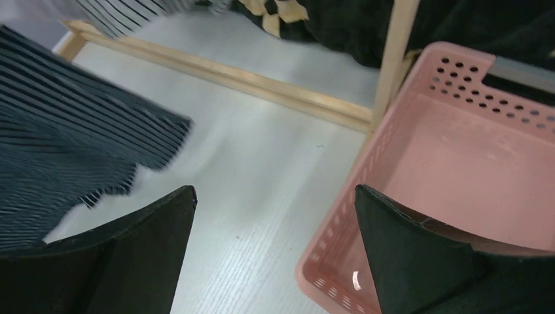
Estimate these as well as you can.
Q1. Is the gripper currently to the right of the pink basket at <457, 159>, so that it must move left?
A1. No.

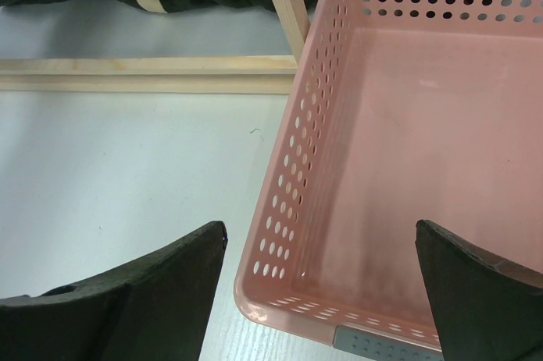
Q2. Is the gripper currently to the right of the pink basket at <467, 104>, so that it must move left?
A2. No.

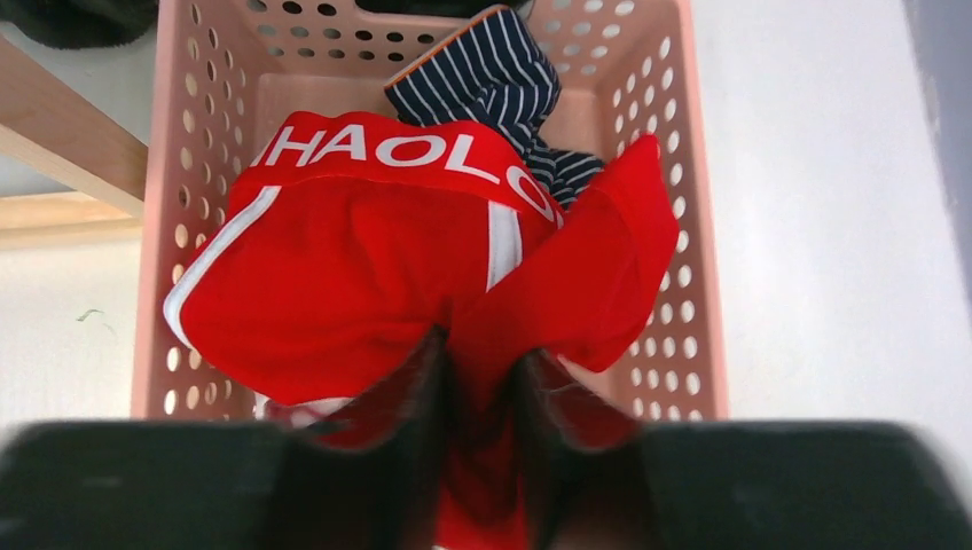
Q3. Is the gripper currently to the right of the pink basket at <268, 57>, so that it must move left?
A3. Yes.

